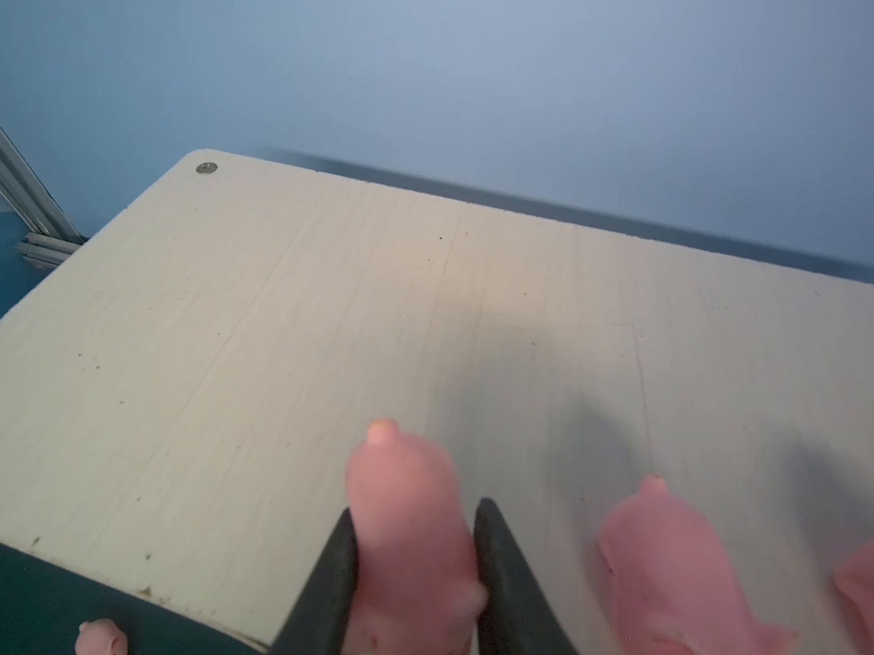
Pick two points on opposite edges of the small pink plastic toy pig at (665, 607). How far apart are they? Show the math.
Actual size ≈ 3.3 cm
Opposite edges: (621, 643), (727, 558)
Size in pixels = √((727 - 621)² + (643 - 558)²) = 136 px
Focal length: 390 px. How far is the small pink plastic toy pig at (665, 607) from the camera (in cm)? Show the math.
Depth = focal length · actual size / size in pixels = 390 · 3.3 / 136 = 9.5 cm
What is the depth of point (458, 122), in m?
0.315
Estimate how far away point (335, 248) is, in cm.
19.9
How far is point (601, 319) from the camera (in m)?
0.177
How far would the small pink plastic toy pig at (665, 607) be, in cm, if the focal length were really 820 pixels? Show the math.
Depth = focal length · actual size / size in pixels = 820 · 3.3 / 136 = 19.9 cm
